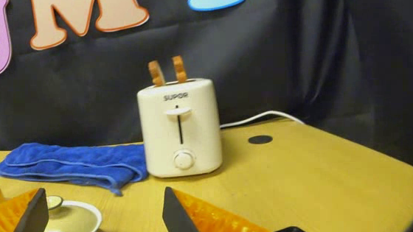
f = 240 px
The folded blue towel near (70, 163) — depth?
Close to 16.0 inches.

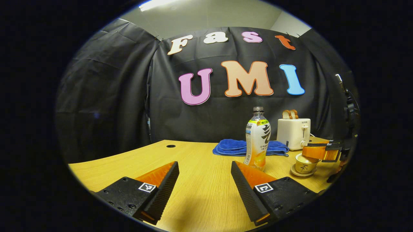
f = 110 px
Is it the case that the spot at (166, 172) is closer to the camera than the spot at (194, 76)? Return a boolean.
True

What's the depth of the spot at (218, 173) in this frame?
It's about 11.4 inches away.

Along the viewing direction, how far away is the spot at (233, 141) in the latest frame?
It's 21.8 inches away.

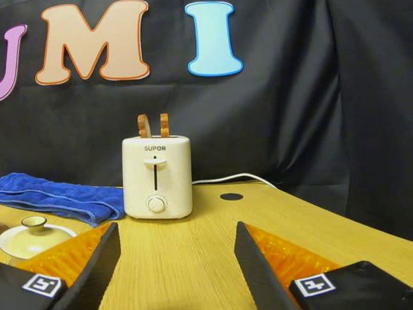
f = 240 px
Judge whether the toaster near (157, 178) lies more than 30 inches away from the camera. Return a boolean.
False

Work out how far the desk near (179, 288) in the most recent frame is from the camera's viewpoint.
Its depth is about 9.0 inches.

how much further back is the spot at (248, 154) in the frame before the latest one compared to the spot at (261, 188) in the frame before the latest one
Just about 7.8 inches.

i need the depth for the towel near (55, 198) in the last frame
About 16.4 inches from the camera.

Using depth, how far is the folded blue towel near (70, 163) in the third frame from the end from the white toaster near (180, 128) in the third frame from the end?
That's roughly 9.4 inches.

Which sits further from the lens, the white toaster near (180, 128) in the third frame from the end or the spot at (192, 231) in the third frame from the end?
The white toaster near (180, 128) in the third frame from the end is the farther one.

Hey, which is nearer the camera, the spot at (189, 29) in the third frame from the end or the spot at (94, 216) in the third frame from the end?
The spot at (94, 216) in the third frame from the end is nearer.

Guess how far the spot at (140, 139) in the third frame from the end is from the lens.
The depth is 28.3 inches.

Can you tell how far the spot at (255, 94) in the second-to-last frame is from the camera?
Looks like 27.4 inches.

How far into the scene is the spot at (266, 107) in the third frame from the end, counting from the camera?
About 27.3 inches from the camera.

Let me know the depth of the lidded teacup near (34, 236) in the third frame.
Approximately 8.1 inches.

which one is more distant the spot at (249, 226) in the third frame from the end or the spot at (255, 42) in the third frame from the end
I'd go with the spot at (255, 42) in the third frame from the end.

